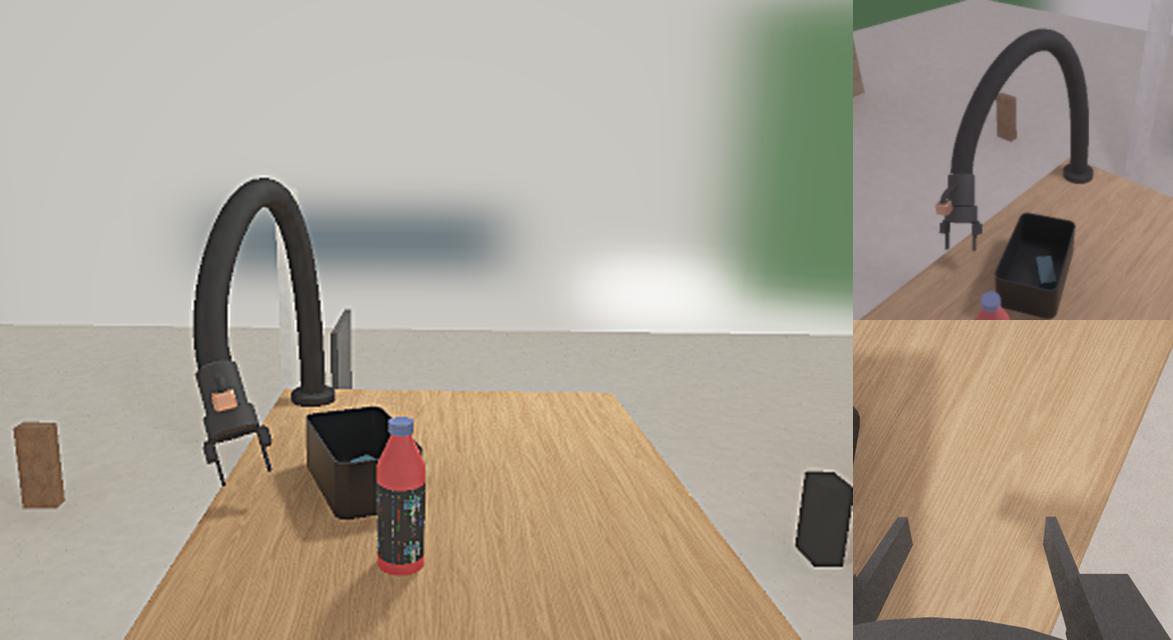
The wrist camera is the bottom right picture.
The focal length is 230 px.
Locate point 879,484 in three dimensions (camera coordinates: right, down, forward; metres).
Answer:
(-0.096, 0.003, 0.159)

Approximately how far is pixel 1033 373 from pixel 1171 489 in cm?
98.9

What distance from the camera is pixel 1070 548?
0.143m

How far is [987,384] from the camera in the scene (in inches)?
6.54

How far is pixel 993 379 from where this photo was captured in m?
0.166

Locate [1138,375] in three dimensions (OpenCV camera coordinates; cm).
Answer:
(8.2, -6.8, 15.9)

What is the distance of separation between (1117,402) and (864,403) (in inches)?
7.26

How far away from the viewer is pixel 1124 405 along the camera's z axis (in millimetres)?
156

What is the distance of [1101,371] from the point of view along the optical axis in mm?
161

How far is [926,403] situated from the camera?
0.167 m

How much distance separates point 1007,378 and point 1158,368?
3.89 inches

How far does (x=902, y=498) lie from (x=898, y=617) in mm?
77

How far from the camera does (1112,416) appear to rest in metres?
0.155

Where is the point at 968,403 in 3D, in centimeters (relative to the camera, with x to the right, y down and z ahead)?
(-3.2, -5.6, 16.5)

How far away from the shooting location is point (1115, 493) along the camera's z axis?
3.143 feet

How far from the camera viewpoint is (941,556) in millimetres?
148
